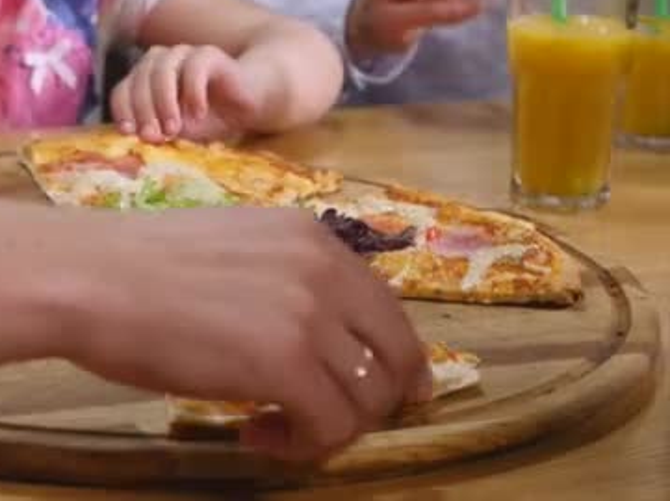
What's the length of the vector from the spot at (26, 17) to the wooden serving board at (134, 427)? Roughly is fine. Spell it out. Sixty-nine centimetres
Find the real distance, not the image one, between the spot at (318, 412) and the glass of orange juice at (568, 75). Roughly is fine. Spell it out. Fifty centimetres
How far does the camera sit from the pizza slice on board at (167, 173)? Roughly is fine. Spell it out. One hundred thirty-eight centimetres
